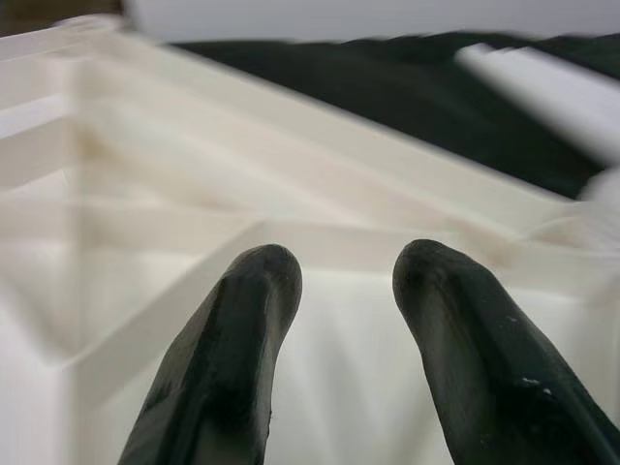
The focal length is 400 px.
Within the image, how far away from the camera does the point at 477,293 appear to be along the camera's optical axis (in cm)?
7.0

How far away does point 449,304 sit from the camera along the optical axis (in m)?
0.071

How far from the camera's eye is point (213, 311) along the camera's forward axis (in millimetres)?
67

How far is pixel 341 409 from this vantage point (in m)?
0.131

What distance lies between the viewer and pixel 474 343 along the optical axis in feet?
0.205

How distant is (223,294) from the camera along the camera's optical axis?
0.230 ft

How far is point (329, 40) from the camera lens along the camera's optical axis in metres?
0.452

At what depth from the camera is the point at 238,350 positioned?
60 mm

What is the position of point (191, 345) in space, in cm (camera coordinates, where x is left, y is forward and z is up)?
(1.9, 6.2, -1.8)

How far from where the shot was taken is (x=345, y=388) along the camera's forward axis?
132 mm
